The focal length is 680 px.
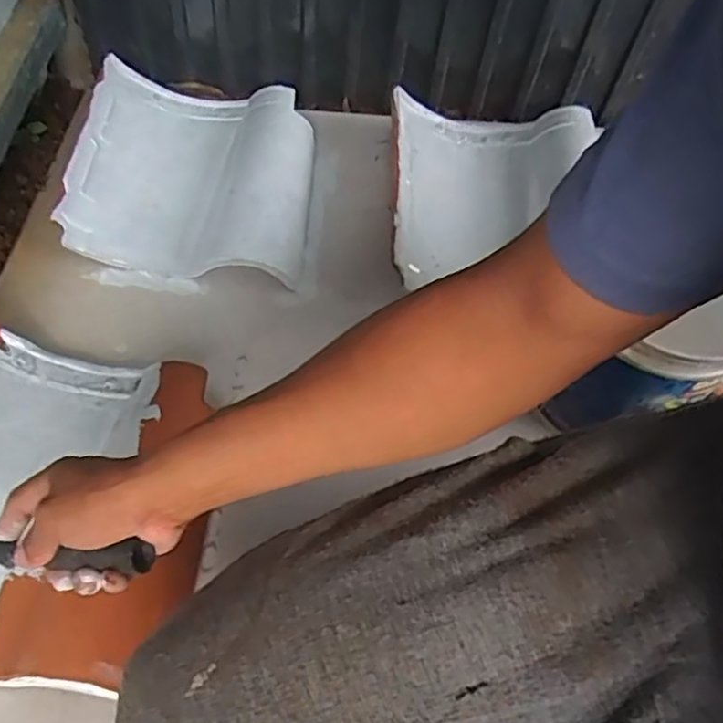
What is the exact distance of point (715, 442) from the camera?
1.255 feet

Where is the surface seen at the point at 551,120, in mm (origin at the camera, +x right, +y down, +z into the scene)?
(265, -342, 988)

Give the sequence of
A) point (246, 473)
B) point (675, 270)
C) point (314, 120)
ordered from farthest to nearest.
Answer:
point (314, 120) → point (246, 473) → point (675, 270)

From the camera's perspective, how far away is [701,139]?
26.2 cm

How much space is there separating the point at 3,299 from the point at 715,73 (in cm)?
74.3

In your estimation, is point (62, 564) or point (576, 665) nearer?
point (576, 665)

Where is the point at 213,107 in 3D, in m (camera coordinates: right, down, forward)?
(-0.220, -0.377, 0.977)

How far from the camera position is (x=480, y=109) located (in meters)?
1.061

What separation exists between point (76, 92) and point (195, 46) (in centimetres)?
21.6

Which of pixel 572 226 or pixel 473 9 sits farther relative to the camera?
pixel 473 9

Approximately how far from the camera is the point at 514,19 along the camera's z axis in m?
0.943

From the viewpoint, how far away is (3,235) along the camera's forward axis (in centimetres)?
82.3

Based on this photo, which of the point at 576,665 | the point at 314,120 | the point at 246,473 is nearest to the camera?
the point at 576,665

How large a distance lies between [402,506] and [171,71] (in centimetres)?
85.0

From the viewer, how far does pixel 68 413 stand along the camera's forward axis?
0.682m

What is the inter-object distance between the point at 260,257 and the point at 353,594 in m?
0.520

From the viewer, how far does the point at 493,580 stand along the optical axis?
1.199 ft

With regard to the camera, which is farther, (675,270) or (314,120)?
(314,120)

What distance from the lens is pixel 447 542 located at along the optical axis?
379 millimetres

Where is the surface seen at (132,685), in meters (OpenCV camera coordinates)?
(-0.138, 0.194, 0.407)

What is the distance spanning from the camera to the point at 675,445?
1.282ft

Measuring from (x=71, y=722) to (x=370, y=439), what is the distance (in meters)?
0.367

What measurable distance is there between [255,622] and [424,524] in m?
0.109
